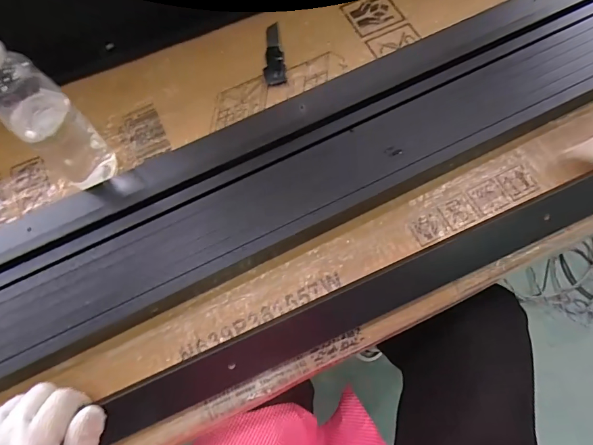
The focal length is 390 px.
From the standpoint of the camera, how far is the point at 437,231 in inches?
15.18

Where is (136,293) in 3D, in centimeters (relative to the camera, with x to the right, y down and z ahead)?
(-14.3, 6.3, 34.5)

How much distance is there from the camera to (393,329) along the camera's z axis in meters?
0.361

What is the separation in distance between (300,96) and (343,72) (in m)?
0.061

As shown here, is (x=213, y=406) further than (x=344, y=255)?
No

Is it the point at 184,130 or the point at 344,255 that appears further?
the point at 184,130

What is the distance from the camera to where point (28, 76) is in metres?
0.313

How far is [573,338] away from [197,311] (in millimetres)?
1119

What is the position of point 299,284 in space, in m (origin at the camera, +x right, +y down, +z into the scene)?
(0.003, 0.060, 0.376)

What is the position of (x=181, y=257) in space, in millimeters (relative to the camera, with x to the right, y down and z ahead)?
(-106, 32, 356)

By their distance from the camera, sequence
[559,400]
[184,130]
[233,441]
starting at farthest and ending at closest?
[559,400] > [184,130] > [233,441]

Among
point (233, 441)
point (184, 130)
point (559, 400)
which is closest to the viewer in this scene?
point (233, 441)

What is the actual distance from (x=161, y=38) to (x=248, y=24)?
0.404ft

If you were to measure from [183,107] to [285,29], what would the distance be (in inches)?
6.39

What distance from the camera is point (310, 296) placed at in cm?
37.0

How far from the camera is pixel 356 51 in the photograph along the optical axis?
1.542ft

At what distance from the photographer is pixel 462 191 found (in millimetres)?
399

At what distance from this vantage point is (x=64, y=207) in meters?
0.413

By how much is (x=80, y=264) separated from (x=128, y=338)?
3.26 inches

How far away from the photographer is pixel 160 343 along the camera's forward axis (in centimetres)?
36.3

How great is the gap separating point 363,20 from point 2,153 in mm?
456

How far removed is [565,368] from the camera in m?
1.030

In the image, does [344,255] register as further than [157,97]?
No
